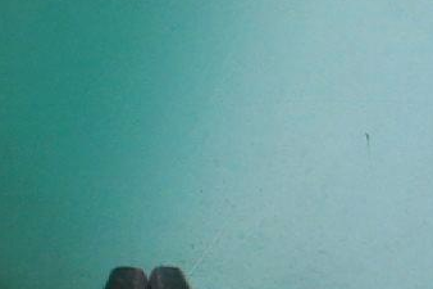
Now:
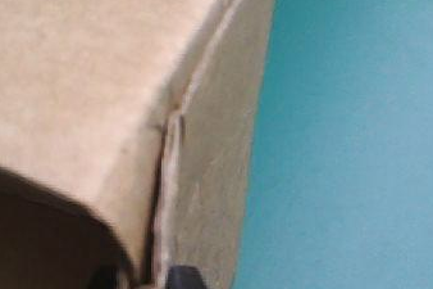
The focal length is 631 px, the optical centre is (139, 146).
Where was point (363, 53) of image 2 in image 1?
out of view
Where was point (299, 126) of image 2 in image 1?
[114, 28]
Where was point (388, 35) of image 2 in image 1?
out of view
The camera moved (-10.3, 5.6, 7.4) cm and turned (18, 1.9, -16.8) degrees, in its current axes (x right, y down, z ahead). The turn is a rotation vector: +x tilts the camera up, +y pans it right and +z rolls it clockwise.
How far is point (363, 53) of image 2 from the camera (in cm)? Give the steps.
Match in image 1: out of view, so can't triangulate
Estimated depth: about 34.1 cm
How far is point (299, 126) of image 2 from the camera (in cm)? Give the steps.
Match in image 1: (114, 28)
Lens distortion: small
With the camera's turn undone = (114, 28) rotated by (-18, -1.9, 16.8) degrees = (99, 220)
Parallax in x = 99 - 299 = -200 px
Pixels from centre = 99 - 139 = -40 px
Depth = (focal length * move right - pixels from centre * move ahead) / parallax = (631 * (-10.3) - (-40) * 7.4) / (-200) = (-6499.3 - (-296)) / (-200) = -6203.3 / (-200) = 31.0 cm
